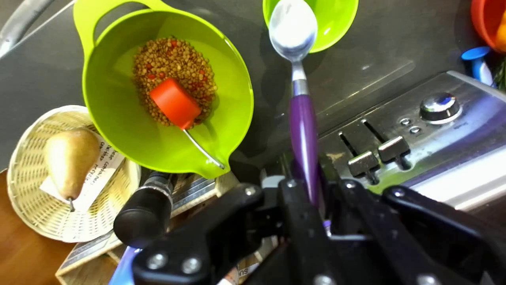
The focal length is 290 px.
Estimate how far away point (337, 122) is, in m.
0.43
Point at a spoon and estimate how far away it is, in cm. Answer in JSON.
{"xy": [304, 122], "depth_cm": 16.7}
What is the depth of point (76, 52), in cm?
38.6
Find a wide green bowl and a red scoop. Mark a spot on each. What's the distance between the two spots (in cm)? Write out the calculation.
Wide green bowl: pixel (116, 122), depth: about 35.5 cm
Red scoop: pixel (174, 101), depth: about 34.4 cm
Gap across the image: about 7.7 cm
Depth gap = 35.5 - 34.4 = 1.1 cm
Total distance = sqrt(gap across the image^2 + depth gap^2) = sqrt(7.7^2 + 1.1^2) = 7.8 cm
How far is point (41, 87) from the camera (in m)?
0.41
